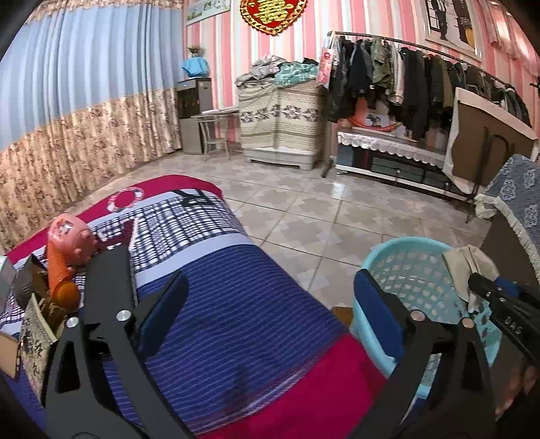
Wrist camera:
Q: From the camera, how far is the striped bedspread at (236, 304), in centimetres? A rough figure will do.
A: Around 19 centimetres
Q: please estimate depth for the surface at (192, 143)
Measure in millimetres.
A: Around 2504 millimetres
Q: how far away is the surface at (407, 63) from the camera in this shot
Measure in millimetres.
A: Around 1020 millimetres
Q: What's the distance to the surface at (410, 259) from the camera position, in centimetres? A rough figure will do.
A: Around 29 centimetres
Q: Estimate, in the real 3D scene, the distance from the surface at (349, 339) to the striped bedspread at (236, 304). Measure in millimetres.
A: Around 119 millimetres
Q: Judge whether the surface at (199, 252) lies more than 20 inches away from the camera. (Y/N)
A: N
